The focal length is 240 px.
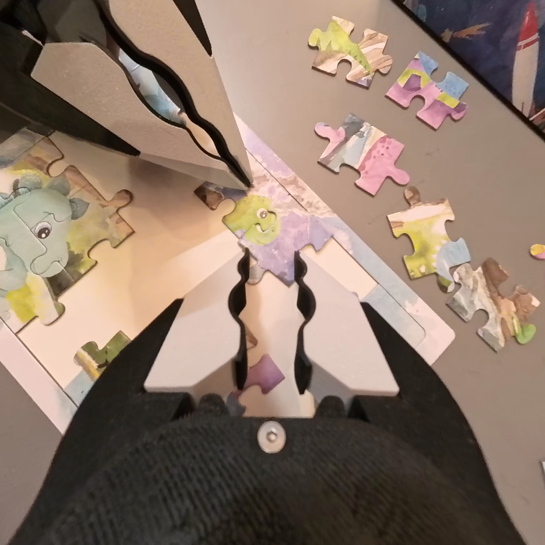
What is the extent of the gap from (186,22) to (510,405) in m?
0.28

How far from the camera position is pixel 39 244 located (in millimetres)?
152

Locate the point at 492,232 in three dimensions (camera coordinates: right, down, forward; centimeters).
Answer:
(15.5, -2.8, 16.6)

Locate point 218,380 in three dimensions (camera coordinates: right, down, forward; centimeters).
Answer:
(-1.6, 3.1, 6.7)

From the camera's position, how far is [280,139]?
0.17m

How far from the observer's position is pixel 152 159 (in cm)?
12.0

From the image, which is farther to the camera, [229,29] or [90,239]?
[229,29]

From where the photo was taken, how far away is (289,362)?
0.491 feet

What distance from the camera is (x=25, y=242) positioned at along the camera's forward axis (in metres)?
0.15

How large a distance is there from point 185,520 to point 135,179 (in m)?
0.18

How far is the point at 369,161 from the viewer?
6.65 inches

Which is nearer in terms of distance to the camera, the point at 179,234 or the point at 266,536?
the point at 266,536

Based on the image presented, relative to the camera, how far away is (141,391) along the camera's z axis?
62 millimetres

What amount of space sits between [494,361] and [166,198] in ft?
0.80

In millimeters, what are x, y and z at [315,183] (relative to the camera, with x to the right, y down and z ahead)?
(30, -62, 167)

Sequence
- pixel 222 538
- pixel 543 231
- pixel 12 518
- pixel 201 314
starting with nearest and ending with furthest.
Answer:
pixel 222 538 → pixel 201 314 → pixel 12 518 → pixel 543 231

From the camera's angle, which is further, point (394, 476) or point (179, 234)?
point (179, 234)

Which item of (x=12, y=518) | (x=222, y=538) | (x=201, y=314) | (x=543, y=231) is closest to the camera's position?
(x=222, y=538)

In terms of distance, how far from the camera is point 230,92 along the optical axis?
171 millimetres

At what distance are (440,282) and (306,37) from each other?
205mm

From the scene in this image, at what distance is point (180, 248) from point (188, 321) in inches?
3.36

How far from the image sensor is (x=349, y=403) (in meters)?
0.06

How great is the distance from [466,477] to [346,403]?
26mm
